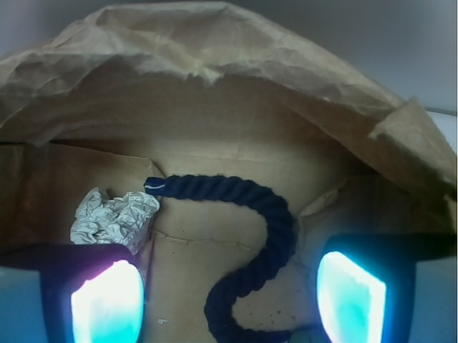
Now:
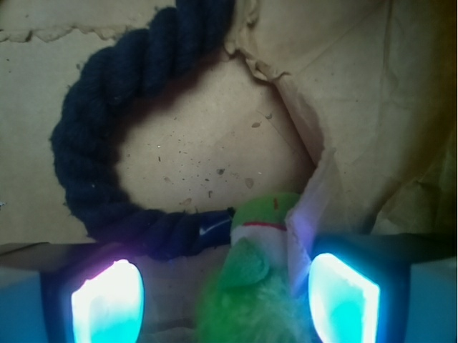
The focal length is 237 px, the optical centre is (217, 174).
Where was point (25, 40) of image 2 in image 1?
[184, 245]
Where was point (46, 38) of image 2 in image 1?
[195, 245]
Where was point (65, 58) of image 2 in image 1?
[205, 255]
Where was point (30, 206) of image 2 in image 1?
[181, 323]
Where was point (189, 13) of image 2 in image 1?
[271, 262]
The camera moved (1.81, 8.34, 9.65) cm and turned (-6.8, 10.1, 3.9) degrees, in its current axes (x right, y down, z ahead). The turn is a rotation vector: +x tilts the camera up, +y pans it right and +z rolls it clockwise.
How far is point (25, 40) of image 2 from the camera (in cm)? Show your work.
Same point in image 1: (184, 245)
Lens distortion: too large to triangulate
Depth ≈ 7.8 cm
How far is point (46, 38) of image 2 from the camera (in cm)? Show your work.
Same point in image 1: (195, 245)
Lens distortion: too large to triangulate
Depth ≈ 7.9 cm
